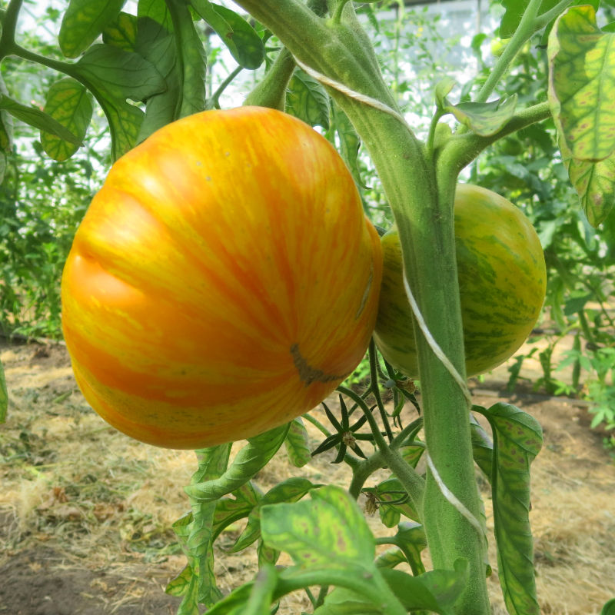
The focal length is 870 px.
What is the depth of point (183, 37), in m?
0.323
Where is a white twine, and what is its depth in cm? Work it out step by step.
Position in the image: (410, 296)
Edge pixels: (294, 58), (483, 538)
Span in the image = √((483 − 294)² + (538 − 58)²) = 516 px
Physical span ≈ 15.2 cm
Depth = focal length × physical span ÷ span in the image = 870 × 15.2 ÷ 516 = 25.6 cm
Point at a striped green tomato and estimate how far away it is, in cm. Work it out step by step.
Position in the image: (480, 284)
Edge pixels: (394, 367), (530, 224)
Span in the image = √((530 − 394)² + (367 − 224)²) = 197 px
Physical span ≈ 6.7 cm
Depth = focal length × physical span ÷ span in the image = 870 × 6.7 ÷ 197 = 29.6 cm
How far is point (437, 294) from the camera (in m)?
0.263
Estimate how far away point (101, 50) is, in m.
0.332
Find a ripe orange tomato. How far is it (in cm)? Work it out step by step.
Position in the image: (219, 280)
Edge pixels: (129, 434), (309, 127)
Span in the image = √((309 − 129)² + (434 − 127)²) = 356 px
Physical span ≈ 10.2 cm
Depth = focal length × physical span ÷ span in the image = 870 × 10.2 ÷ 356 = 24.9 cm
